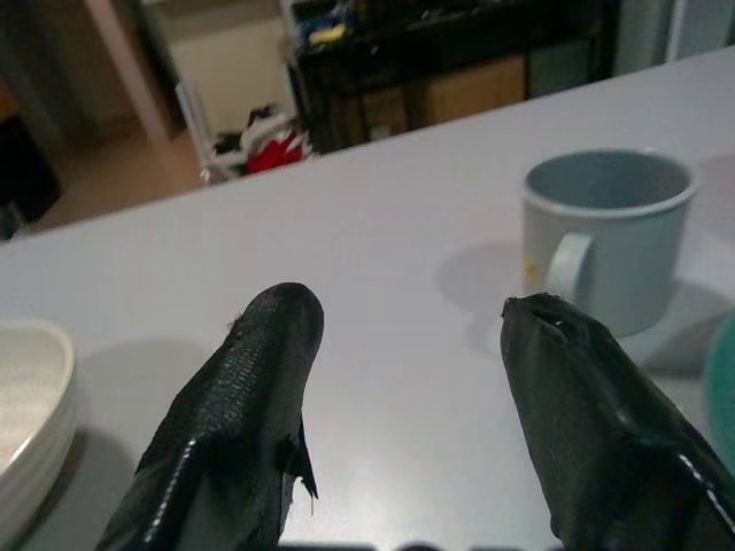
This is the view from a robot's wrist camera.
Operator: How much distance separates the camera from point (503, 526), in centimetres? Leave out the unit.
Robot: 18.3
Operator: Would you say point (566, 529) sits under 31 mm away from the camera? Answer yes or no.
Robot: No.
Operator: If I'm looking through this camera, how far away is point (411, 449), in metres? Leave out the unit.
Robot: 0.221
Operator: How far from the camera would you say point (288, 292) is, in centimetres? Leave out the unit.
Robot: 8.7
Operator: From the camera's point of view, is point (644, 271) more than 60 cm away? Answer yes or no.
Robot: No.
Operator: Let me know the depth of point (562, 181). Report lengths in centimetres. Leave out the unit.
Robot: 27.4
